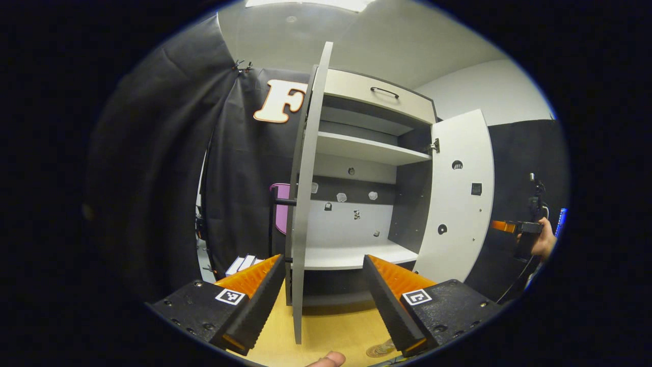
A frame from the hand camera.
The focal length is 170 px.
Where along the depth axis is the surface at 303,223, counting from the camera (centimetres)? 17.4 centimeters.
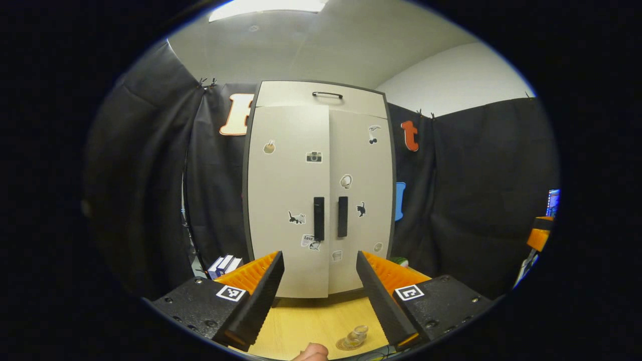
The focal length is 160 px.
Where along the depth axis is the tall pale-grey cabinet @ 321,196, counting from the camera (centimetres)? 43.1 centimeters.
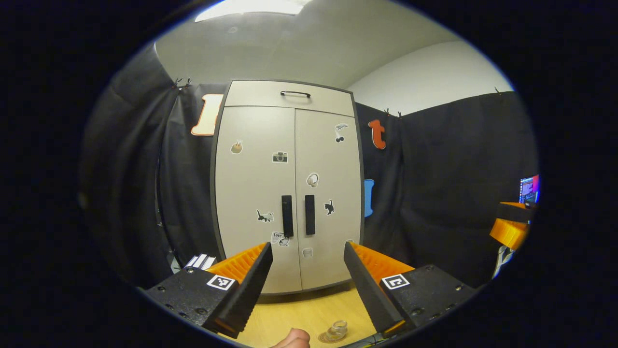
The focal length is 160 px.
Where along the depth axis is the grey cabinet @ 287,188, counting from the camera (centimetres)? 45.8 centimeters.
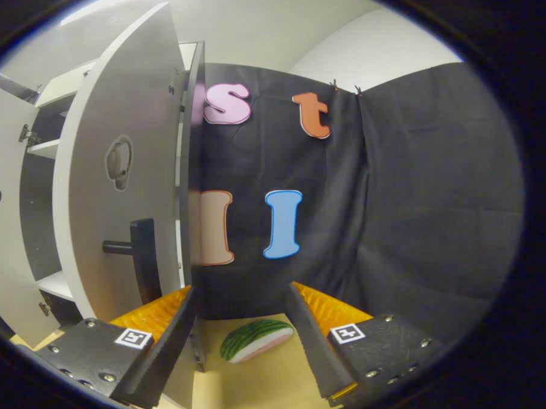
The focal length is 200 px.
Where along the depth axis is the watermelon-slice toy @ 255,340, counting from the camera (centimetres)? 48.2 centimeters.
